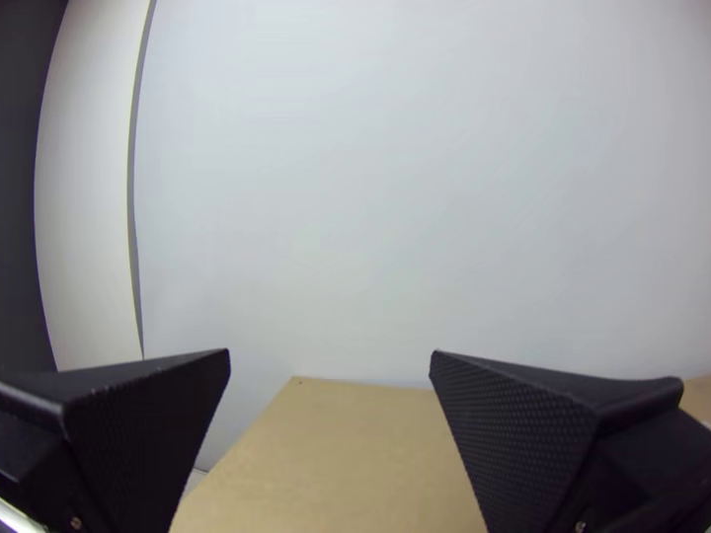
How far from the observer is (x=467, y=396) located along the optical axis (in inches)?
3.37

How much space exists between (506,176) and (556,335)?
0.301 meters

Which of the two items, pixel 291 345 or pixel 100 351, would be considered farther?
pixel 100 351

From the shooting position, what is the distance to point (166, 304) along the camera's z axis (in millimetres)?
675

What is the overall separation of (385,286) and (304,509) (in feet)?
1.256

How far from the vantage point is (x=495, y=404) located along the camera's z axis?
72 mm

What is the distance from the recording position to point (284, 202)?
600 mm

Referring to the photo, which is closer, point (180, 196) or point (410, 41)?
point (410, 41)

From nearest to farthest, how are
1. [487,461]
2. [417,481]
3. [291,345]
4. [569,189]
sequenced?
1. [487,461]
2. [417,481]
3. [569,189]
4. [291,345]

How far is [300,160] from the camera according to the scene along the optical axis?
58.6 centimetres

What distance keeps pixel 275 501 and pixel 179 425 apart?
0.329 meters

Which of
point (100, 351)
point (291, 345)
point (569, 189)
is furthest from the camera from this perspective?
point (100, 351)

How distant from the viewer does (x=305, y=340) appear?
0.622 meters

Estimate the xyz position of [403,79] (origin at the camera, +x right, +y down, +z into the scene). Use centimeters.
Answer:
(9.0, -33.2, 53.8)

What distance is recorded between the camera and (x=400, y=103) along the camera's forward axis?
54.5 cm

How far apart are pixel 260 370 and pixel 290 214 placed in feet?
1.039

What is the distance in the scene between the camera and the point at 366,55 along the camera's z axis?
543 mm

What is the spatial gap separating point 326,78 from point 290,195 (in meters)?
0.233

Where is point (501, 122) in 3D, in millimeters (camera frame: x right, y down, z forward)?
(256, -248, 518)

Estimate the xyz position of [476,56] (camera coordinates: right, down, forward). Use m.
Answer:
(0.227, -0.381, 0.509)

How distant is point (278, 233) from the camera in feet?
1.996

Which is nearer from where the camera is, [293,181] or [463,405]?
[463,405]

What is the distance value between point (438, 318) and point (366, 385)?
181 millimetres
